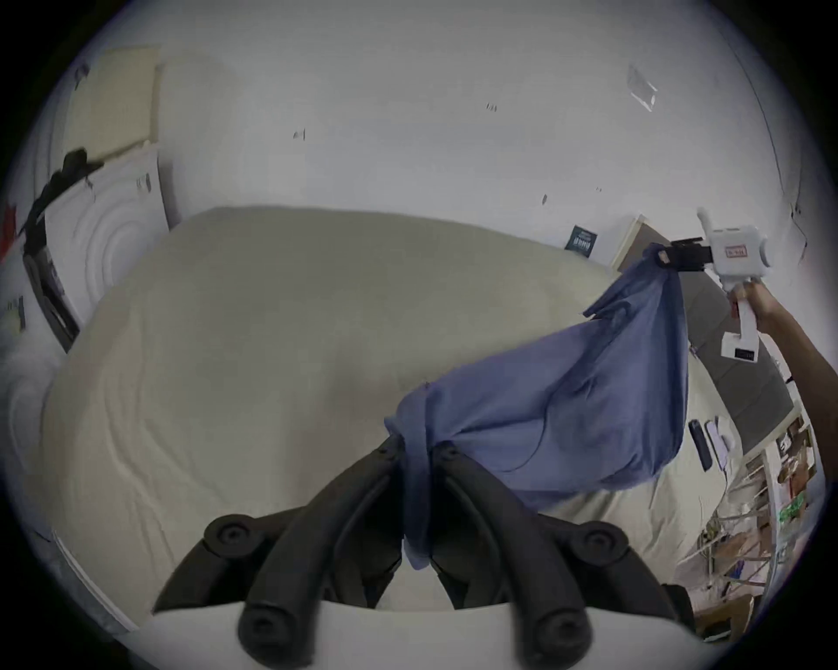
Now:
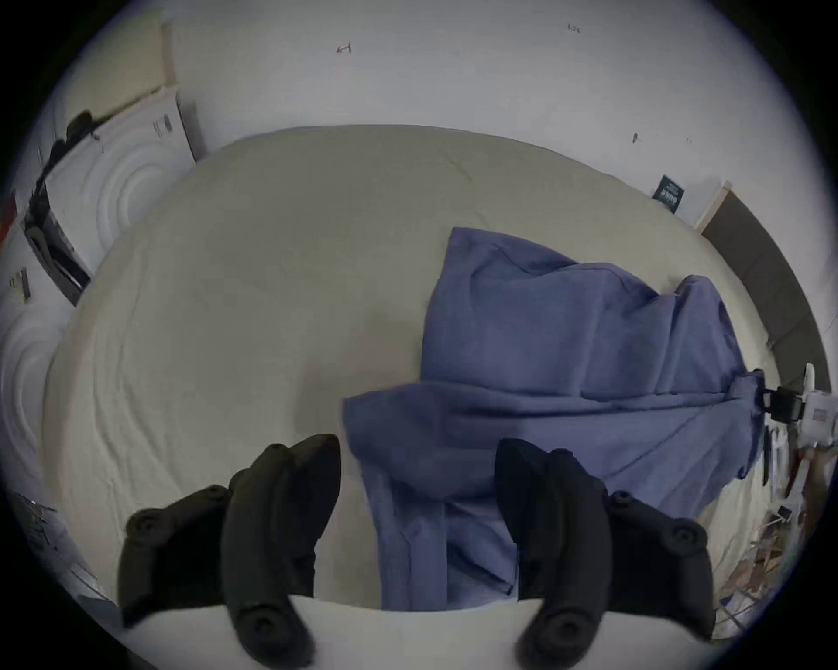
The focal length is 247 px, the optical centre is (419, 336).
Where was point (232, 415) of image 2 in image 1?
[240, 446]
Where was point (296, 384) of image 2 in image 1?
[275, 427]
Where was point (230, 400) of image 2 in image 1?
[238, 438]
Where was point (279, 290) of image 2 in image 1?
[260, 375]
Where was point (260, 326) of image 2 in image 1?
[252, 396]
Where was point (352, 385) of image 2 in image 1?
[304, 427]
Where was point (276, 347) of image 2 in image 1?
[263, 408]
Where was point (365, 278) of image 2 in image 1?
[309, 368]
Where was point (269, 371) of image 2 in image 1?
[260, 421]
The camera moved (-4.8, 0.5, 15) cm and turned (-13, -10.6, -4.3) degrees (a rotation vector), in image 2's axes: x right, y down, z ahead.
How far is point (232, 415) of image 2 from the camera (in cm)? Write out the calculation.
Same point in image 1: (240, 446)
Lens distortion: too large to triangulate
Depth ≈ 12.4 cm
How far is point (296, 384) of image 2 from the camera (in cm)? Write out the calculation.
Same point in image 1: (275, 427)
Lens distortion: too large to triangulate
Depth ≈ 14.0 cm
